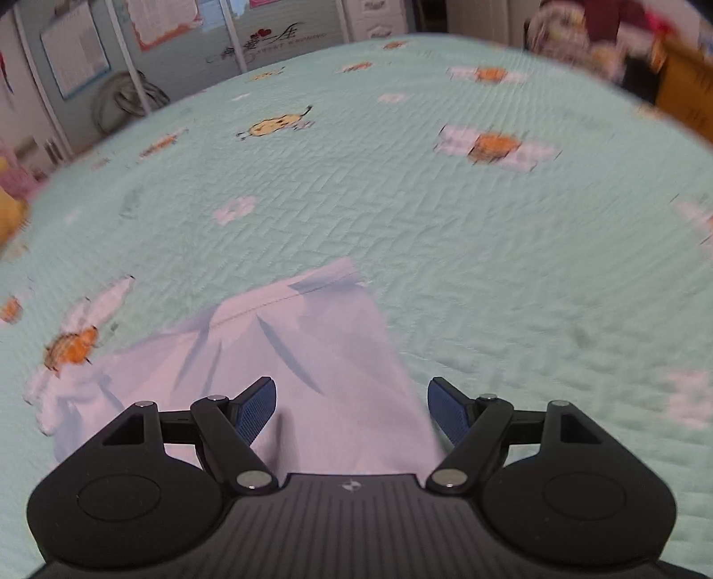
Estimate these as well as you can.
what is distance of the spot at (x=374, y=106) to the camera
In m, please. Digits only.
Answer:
0.461
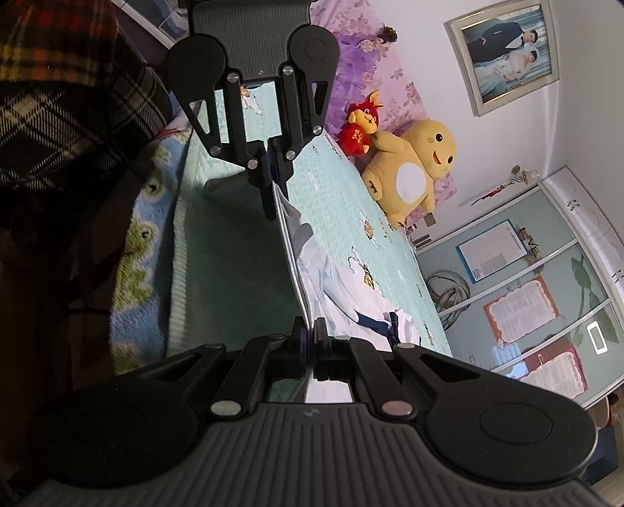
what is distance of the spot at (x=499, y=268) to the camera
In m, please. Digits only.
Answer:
2.218
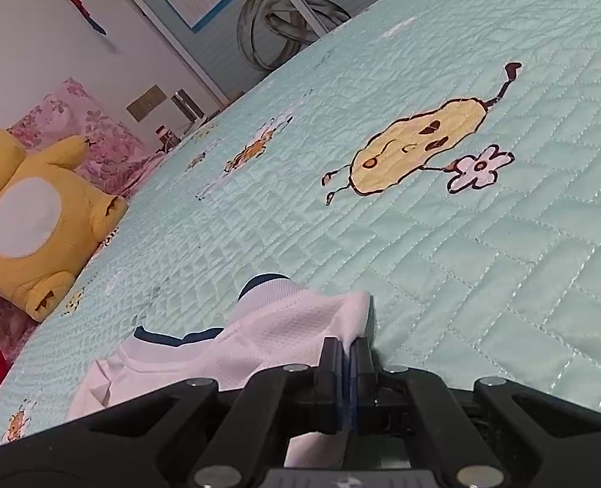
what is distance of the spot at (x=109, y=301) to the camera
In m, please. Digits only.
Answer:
0.515
